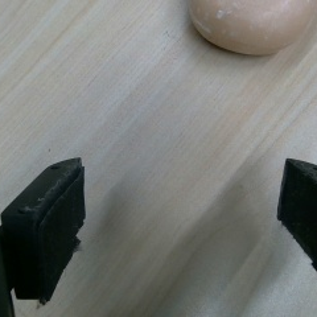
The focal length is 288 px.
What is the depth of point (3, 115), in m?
0.131
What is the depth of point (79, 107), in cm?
13.1
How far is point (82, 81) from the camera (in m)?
0.133
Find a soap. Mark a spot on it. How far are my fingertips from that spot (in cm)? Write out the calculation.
Where the fingertips would meet: at (181, 177), depth ≈ 11.4 cm
Soap: at (250, 25), depth ≈ 11.1 cm
Ahead = object depth - fingertip depth = 11.1 - 11.4 = -0.3 cm
Right of the fingertips ≈ 2.7 cm
Down from the fingertips ≈ -5.9 cm
Total distance = sqrt(ahead^2 + right^2 + down^2) = sqrt((-0.3)^2 + 2.7^2 + (-5.9)^2) = 6.5 cm
